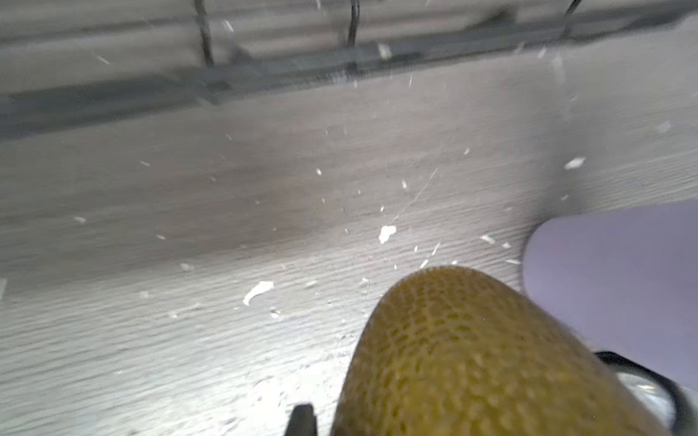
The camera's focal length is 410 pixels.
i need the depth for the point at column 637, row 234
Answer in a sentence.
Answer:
It's about 193 millimeters away.
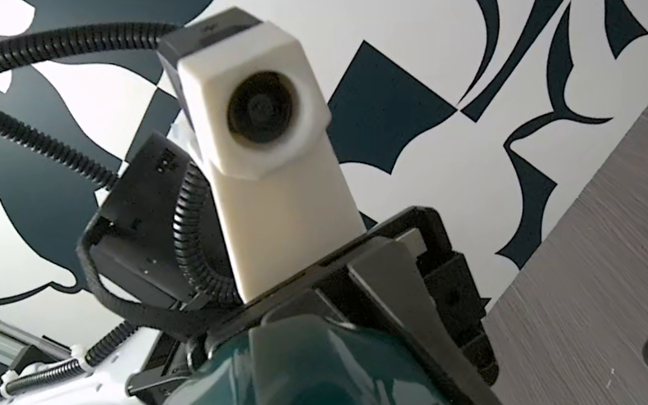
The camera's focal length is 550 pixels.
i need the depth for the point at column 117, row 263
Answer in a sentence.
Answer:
It's about 245 millimeters away.
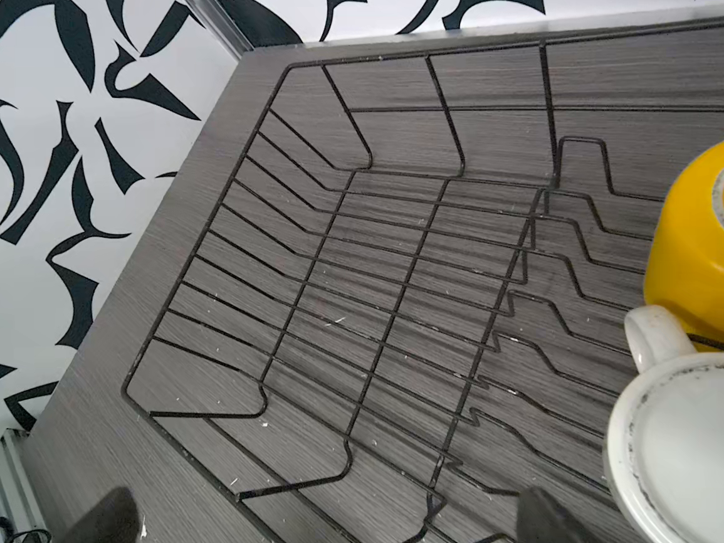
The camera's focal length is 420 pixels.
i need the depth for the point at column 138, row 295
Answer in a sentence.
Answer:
It's about 605 millimeters away.
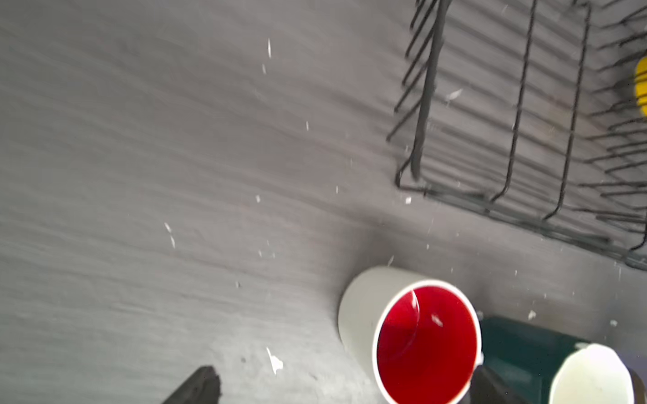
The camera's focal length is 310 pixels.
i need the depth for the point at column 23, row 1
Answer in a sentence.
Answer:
It's about 224 millimeters away.
